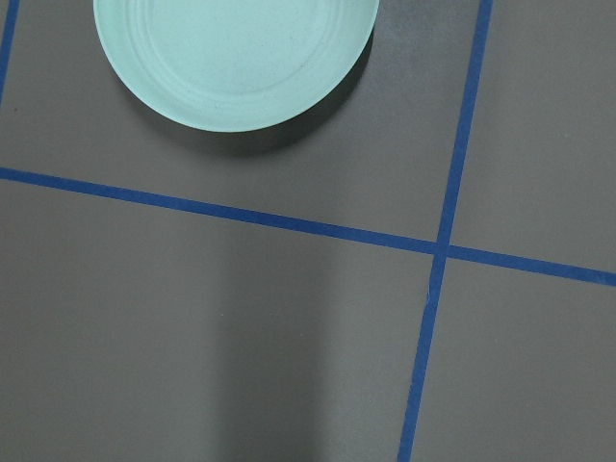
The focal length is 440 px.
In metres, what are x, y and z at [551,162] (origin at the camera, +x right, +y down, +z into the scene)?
(0.194, -0.054, 0.355)

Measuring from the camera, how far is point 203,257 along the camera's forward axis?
1.255ft

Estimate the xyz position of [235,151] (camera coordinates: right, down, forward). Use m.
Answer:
(-0.062, -0.067, 0.379)

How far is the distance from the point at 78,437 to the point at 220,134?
0.977 feet

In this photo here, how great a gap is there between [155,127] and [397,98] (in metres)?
0.208

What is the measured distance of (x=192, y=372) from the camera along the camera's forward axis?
1.261 feet

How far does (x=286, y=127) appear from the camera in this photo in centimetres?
37.5

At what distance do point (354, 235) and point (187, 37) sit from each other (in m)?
0.220

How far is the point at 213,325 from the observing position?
38.2cm

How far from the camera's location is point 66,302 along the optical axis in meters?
0.394

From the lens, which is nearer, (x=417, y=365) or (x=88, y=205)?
(x=417, y=365)

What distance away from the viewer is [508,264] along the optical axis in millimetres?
358

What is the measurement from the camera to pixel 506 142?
358 mm

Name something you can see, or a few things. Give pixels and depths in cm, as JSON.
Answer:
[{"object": "green plate", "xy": [237, 58], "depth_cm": 37.3}]

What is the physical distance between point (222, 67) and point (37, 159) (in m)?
0.187

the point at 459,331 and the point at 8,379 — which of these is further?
the point at 8,379

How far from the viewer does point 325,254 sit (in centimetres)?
37.3
